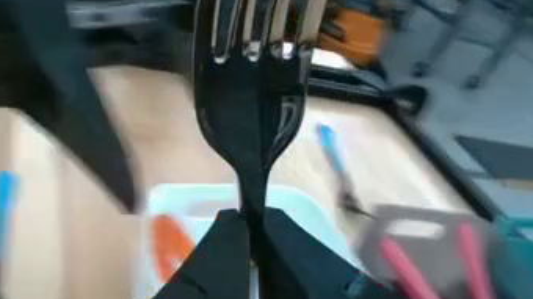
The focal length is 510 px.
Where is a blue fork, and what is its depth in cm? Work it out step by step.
Location: (250, 69)
Opposite edges: (194, 15), (313, 46)
Apparent size = sqrt((313 - 194)^2 + (46 - 15)^2) = 123 px
Actual size ≈ 2.6 cm
Depth = focal length * actual size / apparent size = 510 * 2.6 / 123 = 10.8 cm
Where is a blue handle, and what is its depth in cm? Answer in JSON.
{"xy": [5, 179], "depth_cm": 41.2}
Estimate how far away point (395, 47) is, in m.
3.836
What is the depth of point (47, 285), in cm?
34.7
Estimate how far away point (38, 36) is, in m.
0.158
